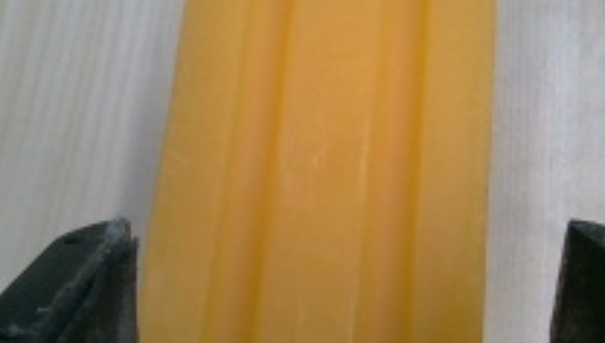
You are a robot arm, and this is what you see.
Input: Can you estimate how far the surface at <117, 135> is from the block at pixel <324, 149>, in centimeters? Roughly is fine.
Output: ~12 centimeters.
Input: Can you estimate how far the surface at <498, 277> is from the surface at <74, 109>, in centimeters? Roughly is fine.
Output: ~17 centimeters.
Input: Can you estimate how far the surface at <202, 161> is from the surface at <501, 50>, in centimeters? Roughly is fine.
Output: ~15 centimeters.
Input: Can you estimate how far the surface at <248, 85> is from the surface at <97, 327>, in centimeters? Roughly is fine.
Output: ~7 centimeters.
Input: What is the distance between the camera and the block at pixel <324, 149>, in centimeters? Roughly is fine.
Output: ~13 centimeters.
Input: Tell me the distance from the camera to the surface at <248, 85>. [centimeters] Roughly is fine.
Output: ~14 centimeters.
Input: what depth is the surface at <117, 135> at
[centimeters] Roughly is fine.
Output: ~23 centimeters.
